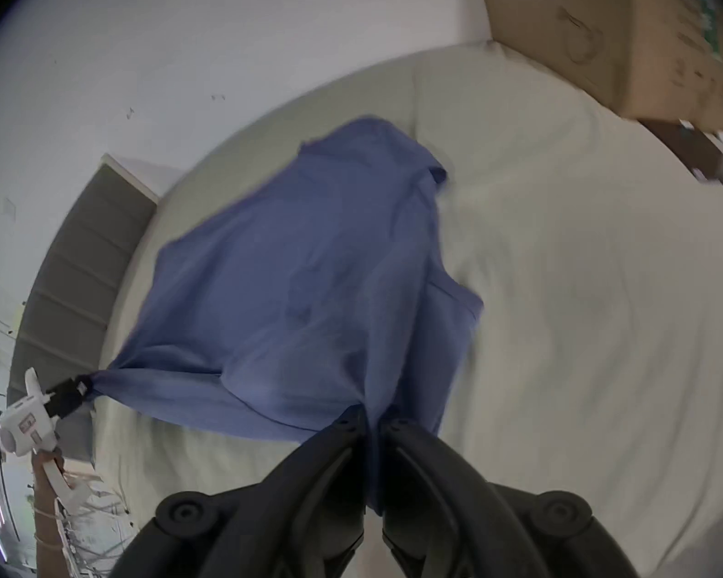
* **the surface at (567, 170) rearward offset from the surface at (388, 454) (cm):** 15.5
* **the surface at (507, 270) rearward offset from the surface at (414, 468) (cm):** 15.3
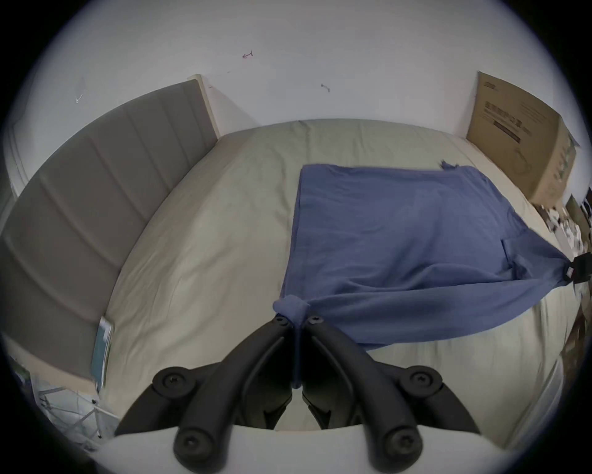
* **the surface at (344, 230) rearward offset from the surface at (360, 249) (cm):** 3.5
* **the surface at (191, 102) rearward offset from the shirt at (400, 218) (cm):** 25.7
